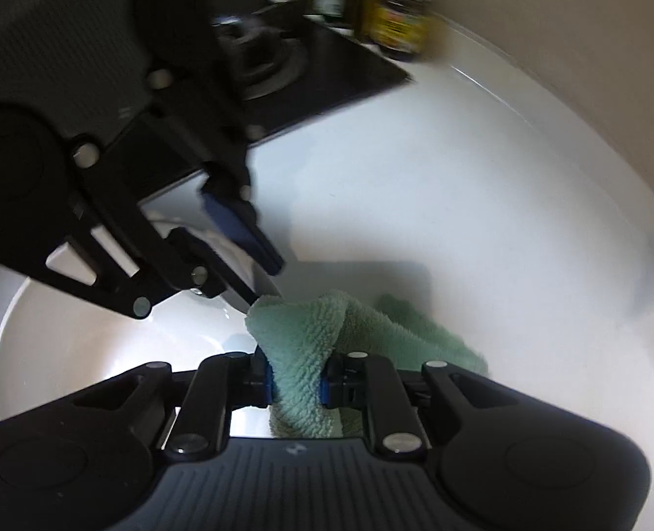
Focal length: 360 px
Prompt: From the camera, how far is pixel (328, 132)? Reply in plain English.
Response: Estimated at 13.3 in.

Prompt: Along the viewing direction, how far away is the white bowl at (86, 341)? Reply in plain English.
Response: Roughly 7.9 in.

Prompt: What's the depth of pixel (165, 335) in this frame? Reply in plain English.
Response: That's 8.8 in.

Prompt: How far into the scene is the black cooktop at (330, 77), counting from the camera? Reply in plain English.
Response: Estimated at 14.9 in.

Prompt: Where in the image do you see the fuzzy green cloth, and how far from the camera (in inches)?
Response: (301, 351), 4.5 in

